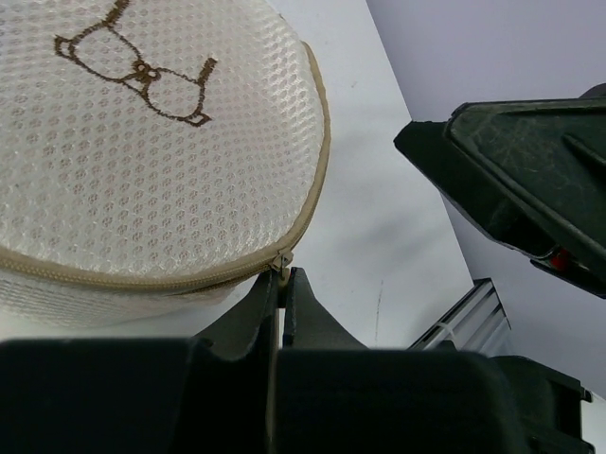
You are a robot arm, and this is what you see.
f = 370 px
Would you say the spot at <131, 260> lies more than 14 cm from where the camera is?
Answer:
No
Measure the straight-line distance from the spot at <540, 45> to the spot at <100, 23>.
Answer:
55.9 cm
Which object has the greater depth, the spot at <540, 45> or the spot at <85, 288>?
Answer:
The spot at <540, 45>
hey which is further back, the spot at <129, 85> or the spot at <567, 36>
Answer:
The spot at <567, 36>
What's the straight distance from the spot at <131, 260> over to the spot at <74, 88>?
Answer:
5.6 cm
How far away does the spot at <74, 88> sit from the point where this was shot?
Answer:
11.1 cm
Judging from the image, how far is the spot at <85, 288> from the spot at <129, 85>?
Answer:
6.6 cm
